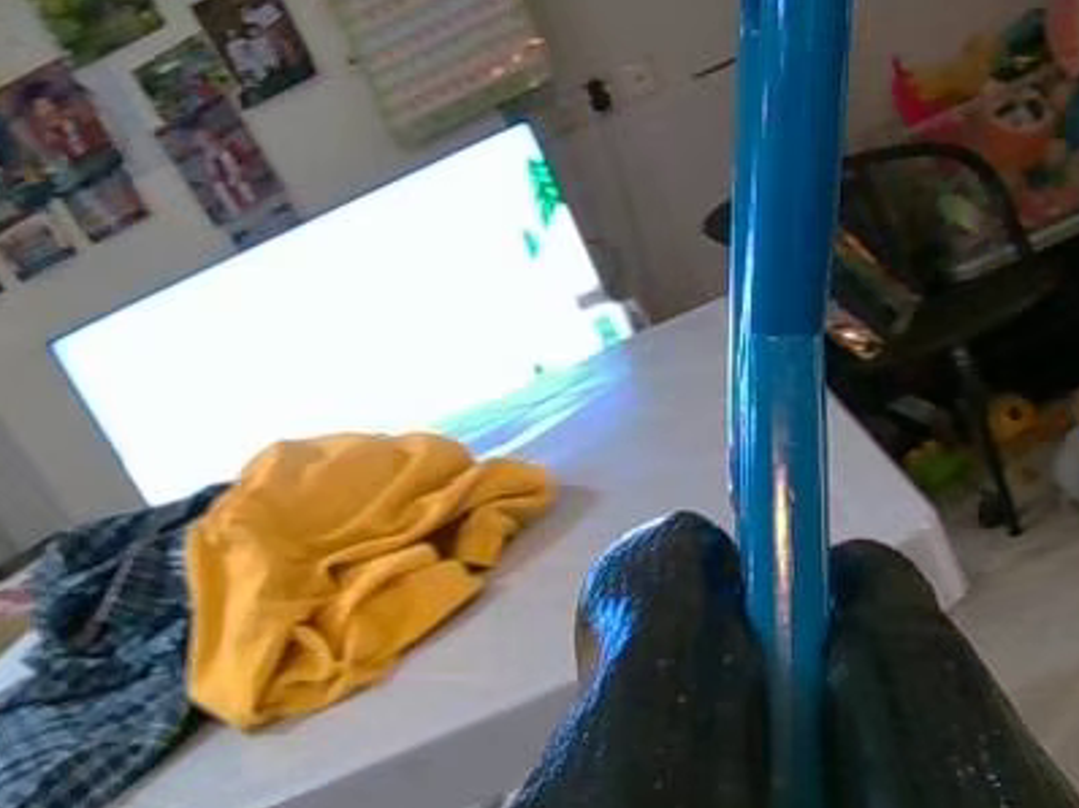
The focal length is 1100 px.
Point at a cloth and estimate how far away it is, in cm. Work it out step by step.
Position in the image: (345, 543)
Opposite edges: (190, 676), (459, 447)
Apparent span = √((459 - 190)² + (676 - 447)²) = 353 px
Physical span ≈ 20.6 cm
Depth = focal length · physical span / apparent span = 1100 · 20.6 / 353 = 64.2 cm
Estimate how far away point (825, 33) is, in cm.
8.6
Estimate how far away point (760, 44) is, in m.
0.091
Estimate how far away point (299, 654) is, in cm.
58.1
